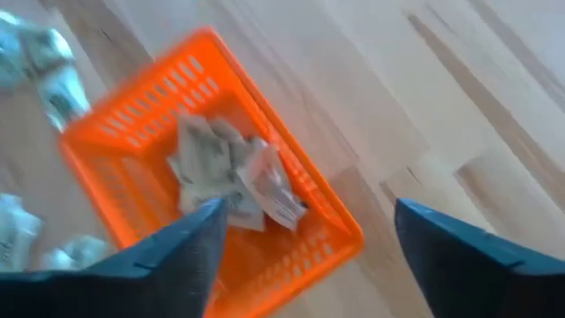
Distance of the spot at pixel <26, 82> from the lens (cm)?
23.8 cm or so.

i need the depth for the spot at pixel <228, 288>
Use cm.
It's roughly 20.1 cm from the lens.

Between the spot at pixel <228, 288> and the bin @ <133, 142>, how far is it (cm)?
approx 12.3 cm

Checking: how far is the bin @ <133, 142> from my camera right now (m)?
Depth: 0.205 m.

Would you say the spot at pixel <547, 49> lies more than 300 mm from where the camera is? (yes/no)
no

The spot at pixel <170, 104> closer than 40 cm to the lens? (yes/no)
yes

